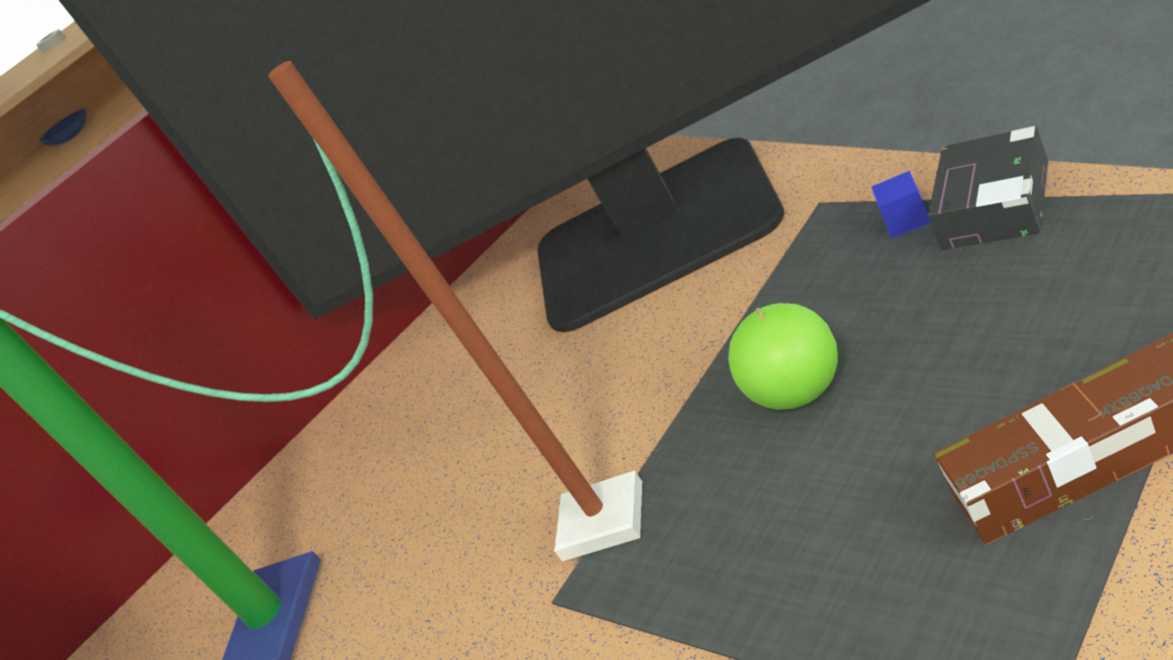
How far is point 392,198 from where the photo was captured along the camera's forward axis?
1018 millimetres

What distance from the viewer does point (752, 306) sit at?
918 millimetres

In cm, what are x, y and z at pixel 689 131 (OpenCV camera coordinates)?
(22.2, -42.4, 259.2)

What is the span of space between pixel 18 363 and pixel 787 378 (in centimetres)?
48.0

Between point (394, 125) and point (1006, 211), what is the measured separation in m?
0.478

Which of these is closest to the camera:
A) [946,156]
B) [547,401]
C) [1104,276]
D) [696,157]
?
[1104,276]

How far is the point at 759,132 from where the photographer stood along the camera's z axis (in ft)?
8.024

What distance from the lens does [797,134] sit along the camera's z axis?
7.774ft

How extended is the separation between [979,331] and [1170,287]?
0.114 meters

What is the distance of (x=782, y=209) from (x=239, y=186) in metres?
0.448

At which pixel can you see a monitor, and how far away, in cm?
(476, 125), 99.0 cm

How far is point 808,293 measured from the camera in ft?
2.942

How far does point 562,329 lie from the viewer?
1016 millimetres

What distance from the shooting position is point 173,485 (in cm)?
104.3

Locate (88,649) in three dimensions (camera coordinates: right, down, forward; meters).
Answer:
(-0.415, 0.266, 1.008)

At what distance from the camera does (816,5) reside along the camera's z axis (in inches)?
37.94

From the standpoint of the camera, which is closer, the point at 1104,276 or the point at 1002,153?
the point at 1104,276

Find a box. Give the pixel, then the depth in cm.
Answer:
[989,189], 83.0 cm

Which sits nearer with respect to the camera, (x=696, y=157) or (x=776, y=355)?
(x=776, y=355)
